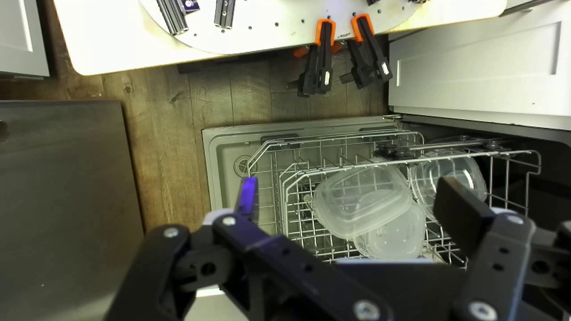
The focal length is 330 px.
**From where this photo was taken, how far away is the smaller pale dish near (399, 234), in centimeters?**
Around 74.5 cm.

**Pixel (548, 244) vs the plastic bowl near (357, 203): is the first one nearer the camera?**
Yes

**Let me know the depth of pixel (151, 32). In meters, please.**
It's about 0.405 m away.

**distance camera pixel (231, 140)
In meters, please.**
Pixel (231, 140) sits about 1.114 m away.

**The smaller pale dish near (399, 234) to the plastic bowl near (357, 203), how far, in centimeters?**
Straight line: 13.2 cm.

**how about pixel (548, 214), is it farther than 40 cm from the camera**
Yes

